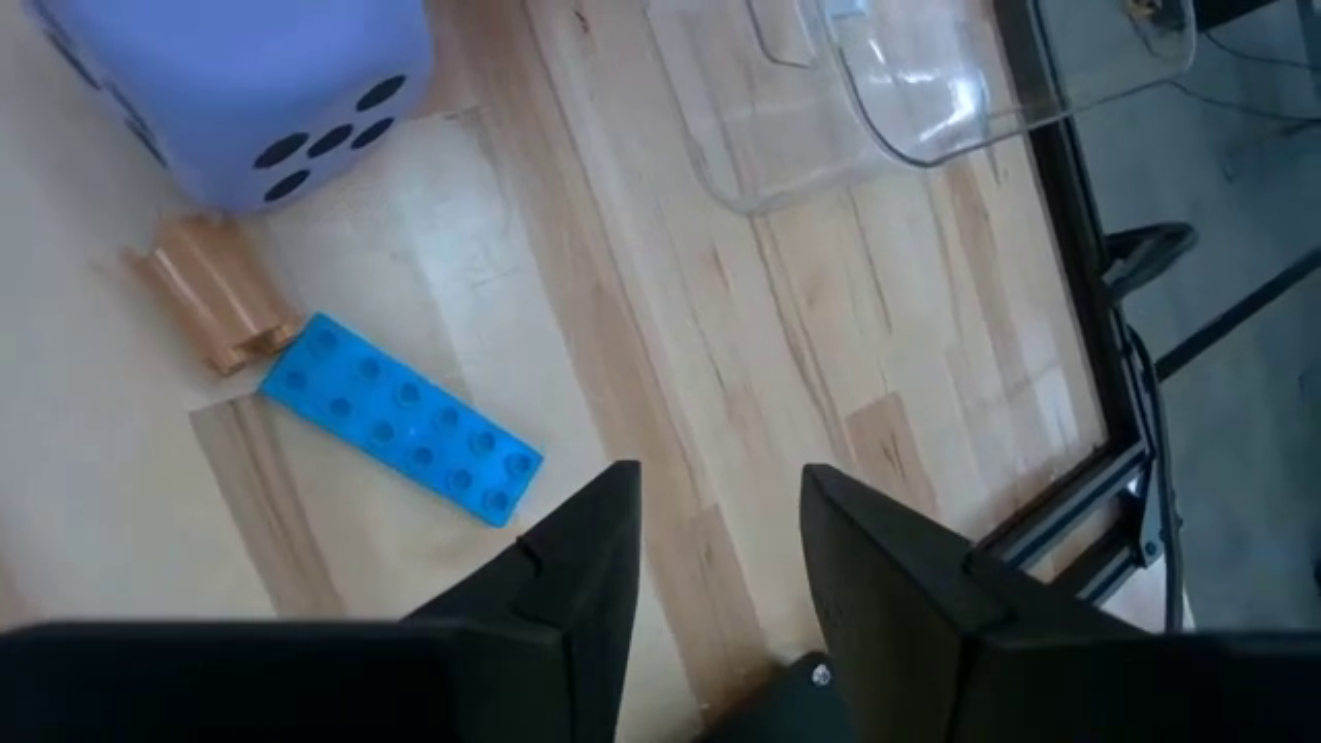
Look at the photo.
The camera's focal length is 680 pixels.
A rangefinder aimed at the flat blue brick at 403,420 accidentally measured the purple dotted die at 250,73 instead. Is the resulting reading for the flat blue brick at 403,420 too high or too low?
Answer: too low
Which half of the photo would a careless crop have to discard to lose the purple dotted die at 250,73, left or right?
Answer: left
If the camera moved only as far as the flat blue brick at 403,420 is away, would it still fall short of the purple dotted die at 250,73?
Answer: no
